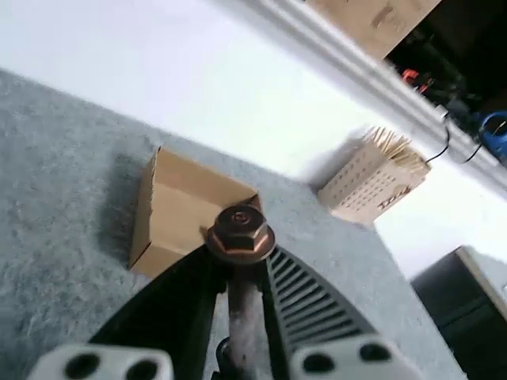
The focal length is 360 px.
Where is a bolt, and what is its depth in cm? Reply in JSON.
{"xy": [239, 233], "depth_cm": 10.7}
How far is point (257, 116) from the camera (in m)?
0.59
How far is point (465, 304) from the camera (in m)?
1.22
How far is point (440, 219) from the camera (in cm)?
100.2
